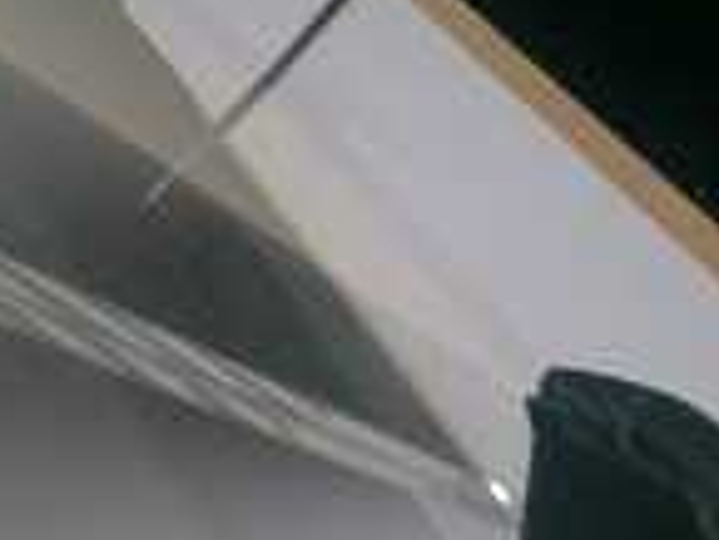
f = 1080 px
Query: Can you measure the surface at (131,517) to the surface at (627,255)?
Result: It comes to 26.9 cm.
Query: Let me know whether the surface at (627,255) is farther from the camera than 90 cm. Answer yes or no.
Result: no
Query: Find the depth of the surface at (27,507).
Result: Somewhere near 19.8 cm.
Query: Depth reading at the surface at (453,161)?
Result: The surface at (453,161) sits about 43.4 cm away.
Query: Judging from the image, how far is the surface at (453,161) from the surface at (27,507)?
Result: Close to 26.9 cm.
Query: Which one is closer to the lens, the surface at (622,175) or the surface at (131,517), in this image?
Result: The surface at (131,517) is closer to the camera.
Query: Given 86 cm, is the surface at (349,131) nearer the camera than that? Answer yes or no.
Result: yes
